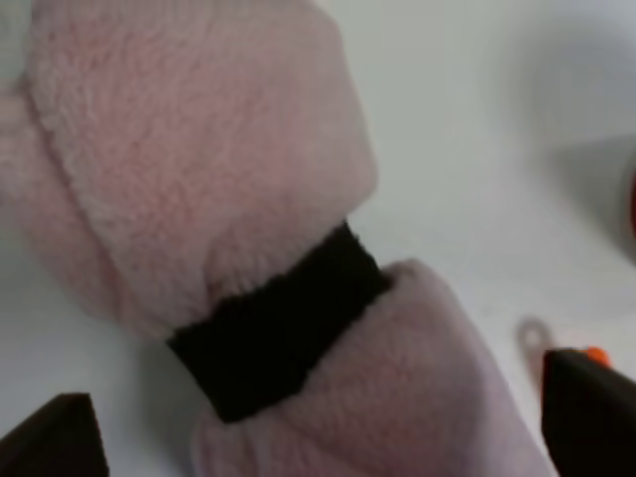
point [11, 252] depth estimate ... 14.6 centimeters
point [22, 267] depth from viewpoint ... 14.7 centimeters
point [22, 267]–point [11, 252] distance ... 0.4 centimeters
